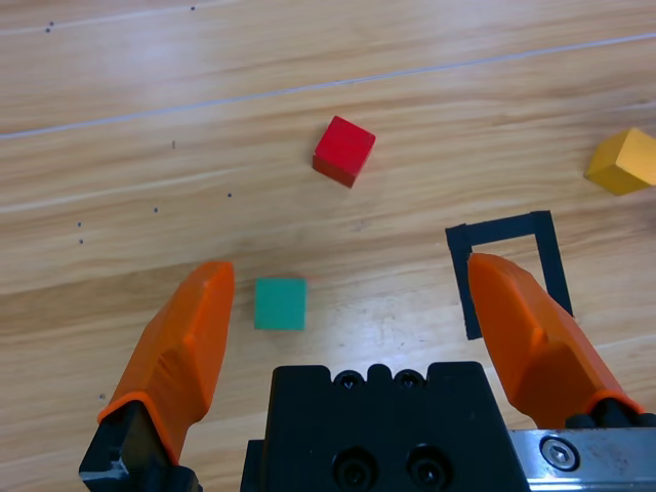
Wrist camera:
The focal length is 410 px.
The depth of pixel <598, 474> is 7cm.
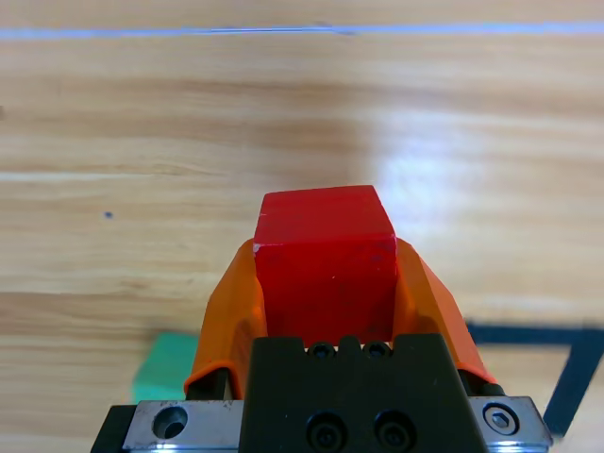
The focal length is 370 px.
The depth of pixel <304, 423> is 6cm.
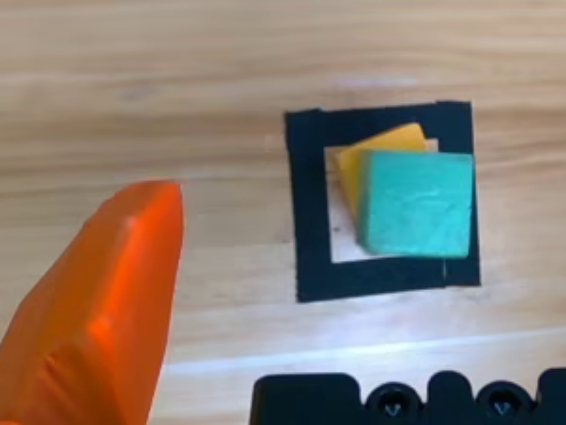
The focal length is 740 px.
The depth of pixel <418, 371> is 41cm.
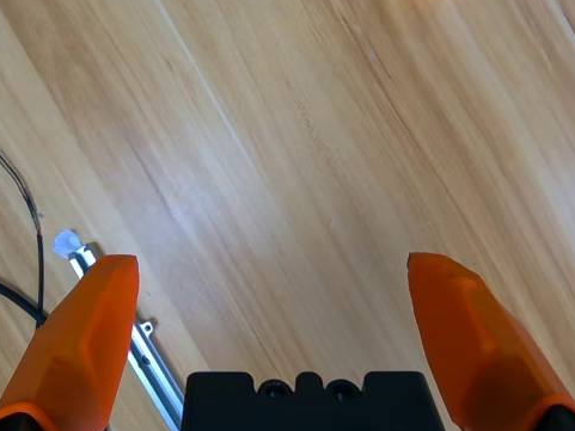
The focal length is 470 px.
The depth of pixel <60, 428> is 9cm.
